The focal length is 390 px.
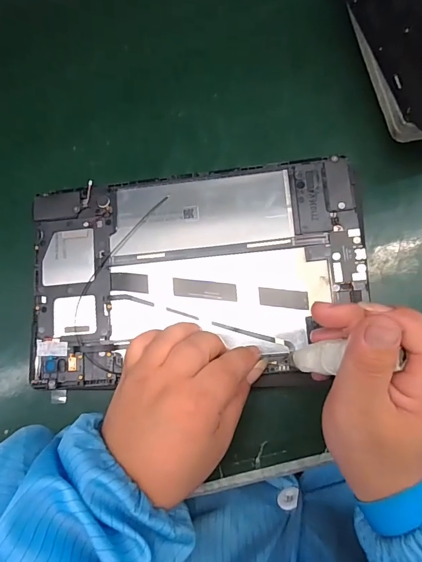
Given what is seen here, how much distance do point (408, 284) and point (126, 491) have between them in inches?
9.23

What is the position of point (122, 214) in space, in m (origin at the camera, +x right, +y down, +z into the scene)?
(-0.068, -0.051, 0.296)

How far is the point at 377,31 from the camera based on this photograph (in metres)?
0.273

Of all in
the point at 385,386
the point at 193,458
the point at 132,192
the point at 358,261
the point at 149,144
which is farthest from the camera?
the point at 149,144

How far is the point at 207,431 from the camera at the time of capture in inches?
8.63

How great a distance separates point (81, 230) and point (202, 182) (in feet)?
0.326

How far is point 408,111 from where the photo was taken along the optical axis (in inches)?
10.25

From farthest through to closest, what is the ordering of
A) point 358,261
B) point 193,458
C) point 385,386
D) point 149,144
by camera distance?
point 149,144 > point 358,261 > point 193,458 > point 385,386

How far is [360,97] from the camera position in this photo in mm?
305

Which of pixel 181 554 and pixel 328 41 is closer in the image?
pixel 181 554

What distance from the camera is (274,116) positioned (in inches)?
12.54

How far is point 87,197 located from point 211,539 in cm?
26.0

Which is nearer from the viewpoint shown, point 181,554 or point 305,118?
point 181,554

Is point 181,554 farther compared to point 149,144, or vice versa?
point 149,144

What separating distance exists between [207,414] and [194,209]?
0.148m

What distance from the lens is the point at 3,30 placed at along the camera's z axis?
0.557 m

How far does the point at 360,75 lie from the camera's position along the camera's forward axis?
30.5 cm

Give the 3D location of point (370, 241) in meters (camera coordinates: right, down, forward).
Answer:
(0.124, -0.031, 0.300)

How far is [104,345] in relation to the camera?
282mm

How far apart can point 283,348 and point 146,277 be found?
0.111 metres

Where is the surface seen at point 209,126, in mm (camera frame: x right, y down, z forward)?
(-1, -130, 326)

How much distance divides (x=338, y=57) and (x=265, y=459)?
315 millimetres

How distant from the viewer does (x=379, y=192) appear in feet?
0.992
